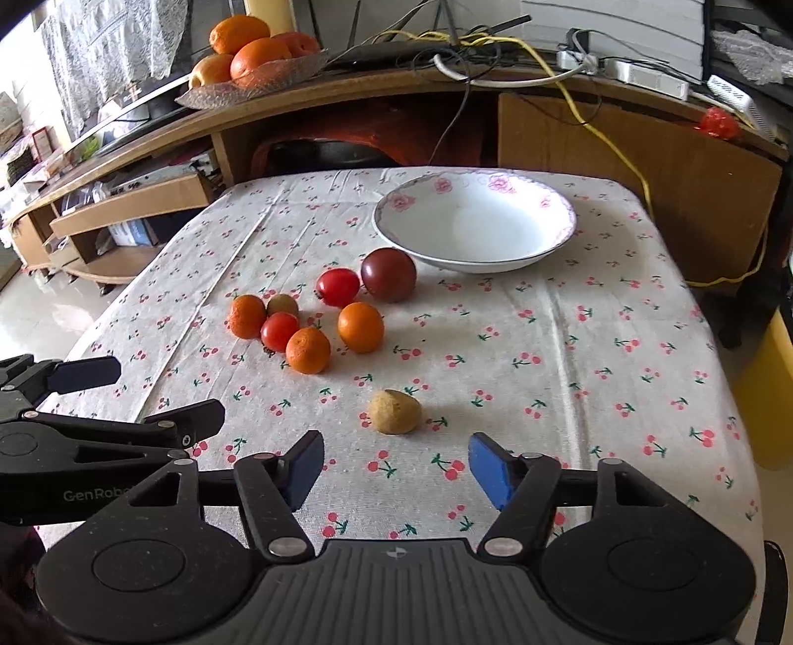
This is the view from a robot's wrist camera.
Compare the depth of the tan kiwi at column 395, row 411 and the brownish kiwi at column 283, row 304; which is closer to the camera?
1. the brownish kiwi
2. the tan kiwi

2

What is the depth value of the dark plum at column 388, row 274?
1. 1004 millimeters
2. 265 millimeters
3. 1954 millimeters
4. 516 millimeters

2

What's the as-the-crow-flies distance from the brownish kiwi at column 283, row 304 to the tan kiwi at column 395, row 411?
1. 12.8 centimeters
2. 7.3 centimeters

1

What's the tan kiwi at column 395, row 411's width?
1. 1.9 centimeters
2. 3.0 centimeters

2

